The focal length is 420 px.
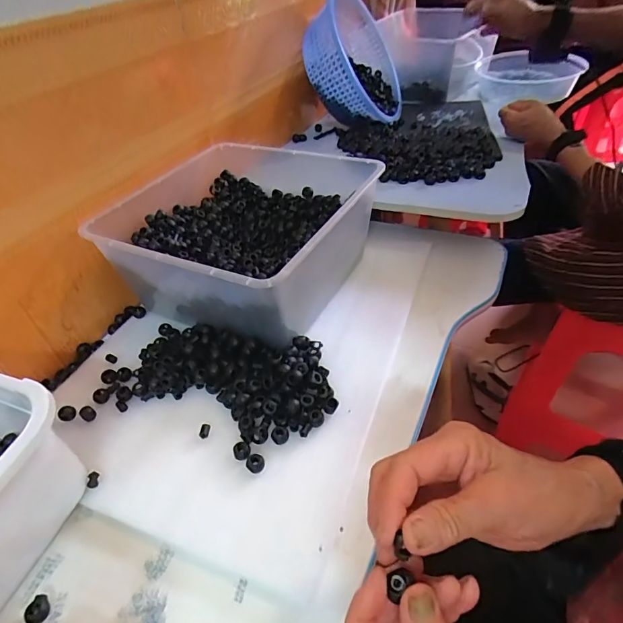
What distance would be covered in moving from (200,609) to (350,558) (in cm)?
12.6

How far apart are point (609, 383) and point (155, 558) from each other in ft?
4.233

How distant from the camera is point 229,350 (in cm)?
50.2

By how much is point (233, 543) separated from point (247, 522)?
2.0 centimetres

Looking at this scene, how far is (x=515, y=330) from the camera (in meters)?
1.168

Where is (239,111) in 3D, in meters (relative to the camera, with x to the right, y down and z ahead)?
(-0.167, -0.462, 0.975)

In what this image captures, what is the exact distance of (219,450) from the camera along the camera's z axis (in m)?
0.430

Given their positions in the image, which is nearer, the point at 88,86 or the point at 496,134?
the point at 88,86

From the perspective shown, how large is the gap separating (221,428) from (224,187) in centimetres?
42.3

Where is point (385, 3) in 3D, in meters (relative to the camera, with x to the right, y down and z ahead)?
(0.217, -0.897, 1.231)

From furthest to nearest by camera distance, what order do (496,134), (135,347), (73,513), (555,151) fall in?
(496,134), (555,151), (135,347), (73,513)

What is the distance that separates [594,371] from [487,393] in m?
0.307

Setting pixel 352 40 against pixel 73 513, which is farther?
pixel 352 40

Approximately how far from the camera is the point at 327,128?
38.87 inches

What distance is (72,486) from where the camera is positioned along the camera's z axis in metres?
0.405

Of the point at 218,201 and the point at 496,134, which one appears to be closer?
the point at 218,201

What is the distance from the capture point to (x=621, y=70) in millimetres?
1612

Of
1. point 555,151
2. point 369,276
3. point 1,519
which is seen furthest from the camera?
point 555,151

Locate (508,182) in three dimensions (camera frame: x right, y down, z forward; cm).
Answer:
(31.6, -20.7, 67.9)

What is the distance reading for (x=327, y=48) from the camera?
2.646 ft

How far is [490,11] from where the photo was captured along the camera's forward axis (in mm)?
801

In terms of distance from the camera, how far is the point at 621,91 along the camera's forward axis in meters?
1.731

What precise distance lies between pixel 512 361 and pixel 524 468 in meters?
1.143
